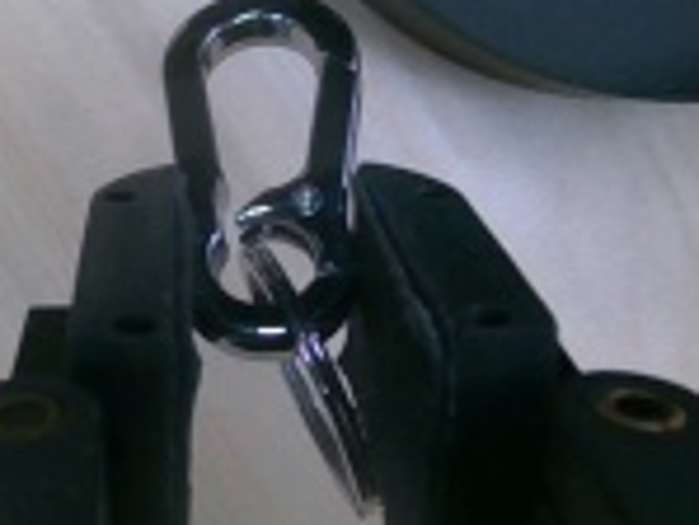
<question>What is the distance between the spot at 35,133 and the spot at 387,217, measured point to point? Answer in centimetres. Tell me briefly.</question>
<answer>About 10.7 centimetres, straight-line.</answer>
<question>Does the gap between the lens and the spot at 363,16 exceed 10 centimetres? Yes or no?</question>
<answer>Yes.</answer>
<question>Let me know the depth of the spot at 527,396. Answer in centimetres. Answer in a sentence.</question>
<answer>The depth is 7.9 centimetres.</answer>
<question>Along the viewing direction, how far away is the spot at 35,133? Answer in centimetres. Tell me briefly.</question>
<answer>Roughly 18.2 centimetres from the viewpoint.</answer>
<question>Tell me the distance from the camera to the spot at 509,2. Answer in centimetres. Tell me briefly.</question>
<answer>19.2 centimetres from the camera.</answer>
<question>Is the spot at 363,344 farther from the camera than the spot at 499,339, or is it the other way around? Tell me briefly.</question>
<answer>Farther: the spot at 363,344</answer>
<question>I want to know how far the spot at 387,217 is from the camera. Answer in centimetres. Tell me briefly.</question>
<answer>Close to 9.6 centimetres.</answer>
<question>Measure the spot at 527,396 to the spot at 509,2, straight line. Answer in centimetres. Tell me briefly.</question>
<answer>Around 12.8 centimetres.</answer>
